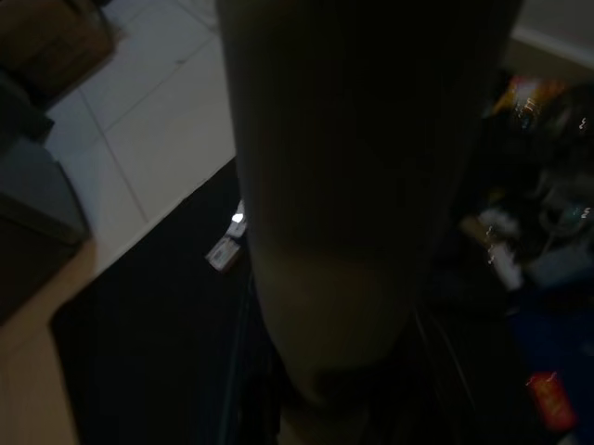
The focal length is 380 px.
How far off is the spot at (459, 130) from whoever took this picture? 4.8 cm
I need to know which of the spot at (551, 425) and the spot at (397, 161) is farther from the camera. the spot at (551, 425)
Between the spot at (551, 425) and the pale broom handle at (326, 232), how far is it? 61.4 cm
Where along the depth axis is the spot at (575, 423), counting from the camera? 48.5 cm
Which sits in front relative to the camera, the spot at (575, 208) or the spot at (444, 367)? the spot at (444, 367)
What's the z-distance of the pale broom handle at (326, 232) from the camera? 5.7 cm
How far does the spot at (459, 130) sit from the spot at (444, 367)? 4.4 cm
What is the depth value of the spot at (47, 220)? 89.2 cm
